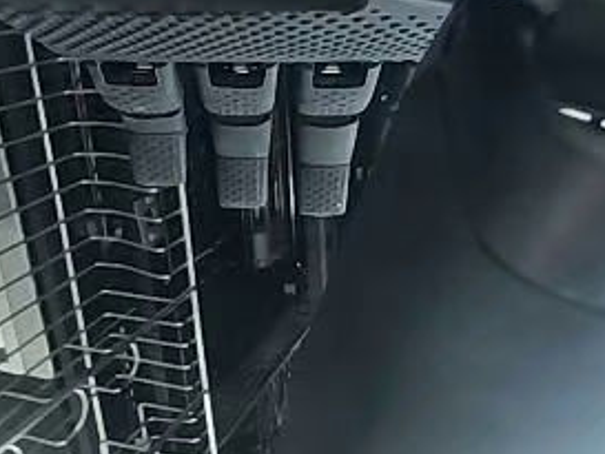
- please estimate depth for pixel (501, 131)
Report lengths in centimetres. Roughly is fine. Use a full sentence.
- Measured from the camera, pixel (501, 131) is 6 cm away.
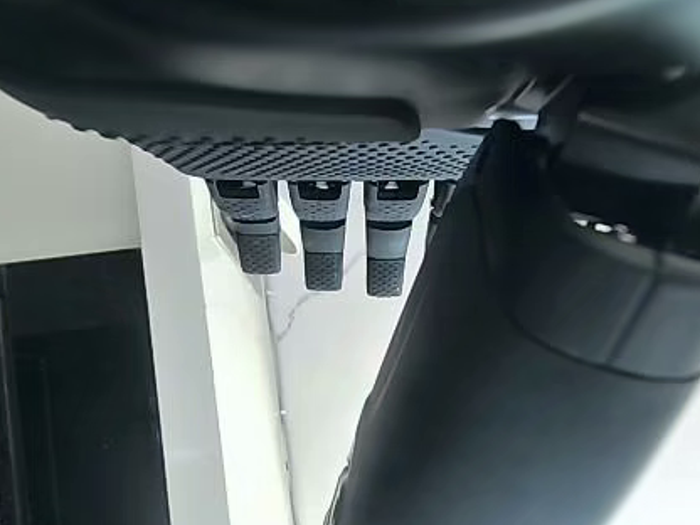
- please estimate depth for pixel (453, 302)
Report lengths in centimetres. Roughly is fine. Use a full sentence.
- Measured from the camera, pixel (453, 302) is 6 cm away.
